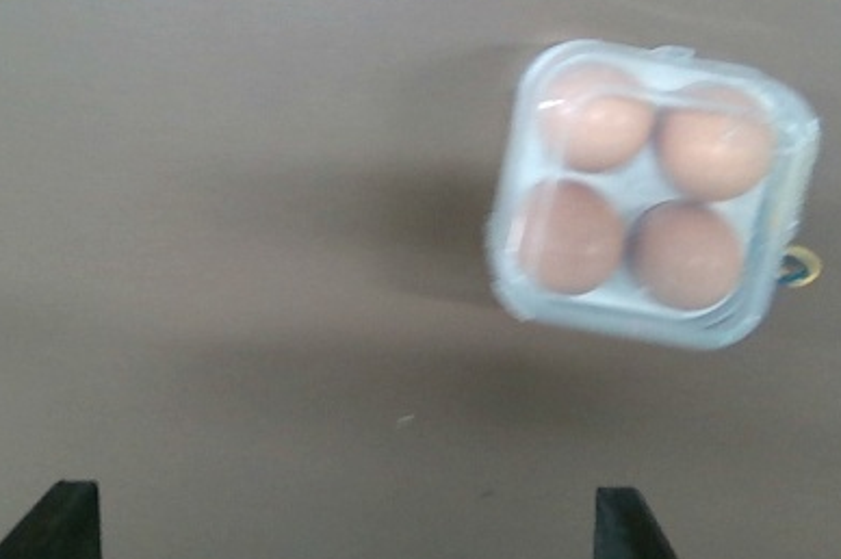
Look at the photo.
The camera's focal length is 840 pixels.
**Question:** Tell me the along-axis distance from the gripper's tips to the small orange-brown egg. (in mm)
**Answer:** ~142 millimetres

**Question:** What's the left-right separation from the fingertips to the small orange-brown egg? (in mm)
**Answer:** right: 114 millimetres

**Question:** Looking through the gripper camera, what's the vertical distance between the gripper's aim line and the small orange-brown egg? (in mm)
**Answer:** up: 24 millimetres

